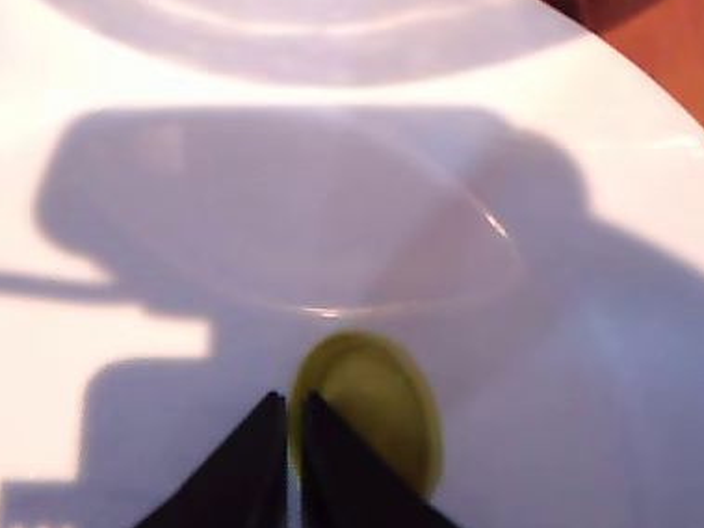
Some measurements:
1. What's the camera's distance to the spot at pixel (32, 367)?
~14.5 cm
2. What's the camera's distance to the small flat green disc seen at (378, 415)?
~14.3 cm
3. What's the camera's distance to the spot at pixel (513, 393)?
~14.6 cm
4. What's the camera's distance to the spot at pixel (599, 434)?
~14.4 cm
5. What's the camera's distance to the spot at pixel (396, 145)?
~15.3 cm
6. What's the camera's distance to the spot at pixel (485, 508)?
~14.2 cm
